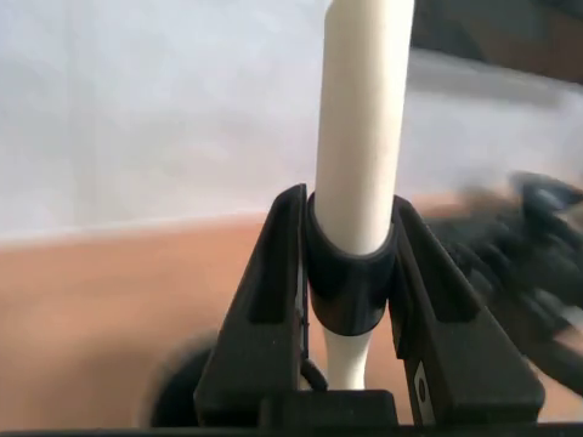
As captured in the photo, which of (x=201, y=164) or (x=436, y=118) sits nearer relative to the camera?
(x=201, y=164)

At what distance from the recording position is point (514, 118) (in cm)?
111.6

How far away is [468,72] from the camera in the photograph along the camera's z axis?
0.889 metres

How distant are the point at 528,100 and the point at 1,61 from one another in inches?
46.85

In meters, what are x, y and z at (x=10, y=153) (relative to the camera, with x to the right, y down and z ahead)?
(-0.395, -0.091, 0.575)

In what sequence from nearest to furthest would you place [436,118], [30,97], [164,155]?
[30,97]
[164,155]
[436,118]

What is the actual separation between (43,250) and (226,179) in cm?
32.7

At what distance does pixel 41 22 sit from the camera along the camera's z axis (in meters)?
0.500

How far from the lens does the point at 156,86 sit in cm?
61.2

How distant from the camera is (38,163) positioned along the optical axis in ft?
1.970

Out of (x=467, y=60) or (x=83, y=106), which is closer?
(x=83, y=106)

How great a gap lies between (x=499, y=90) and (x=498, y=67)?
0.162 metres

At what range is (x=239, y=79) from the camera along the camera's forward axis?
2.196 ft

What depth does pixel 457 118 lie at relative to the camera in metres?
1.017

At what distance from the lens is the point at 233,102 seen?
27.20 inches

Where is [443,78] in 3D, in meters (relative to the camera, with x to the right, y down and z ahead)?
(0.350, -0.322, 0.888)

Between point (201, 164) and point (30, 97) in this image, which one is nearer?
point (30, 97)

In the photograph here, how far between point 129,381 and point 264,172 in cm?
46.6

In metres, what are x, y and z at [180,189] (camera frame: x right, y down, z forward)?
(-0.205, -0.053, 0.747)

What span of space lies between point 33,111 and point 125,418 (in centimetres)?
41.9

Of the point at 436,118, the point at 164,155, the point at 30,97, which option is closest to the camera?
the point at 30,97

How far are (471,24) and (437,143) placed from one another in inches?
13.97

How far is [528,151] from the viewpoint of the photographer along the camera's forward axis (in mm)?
1266
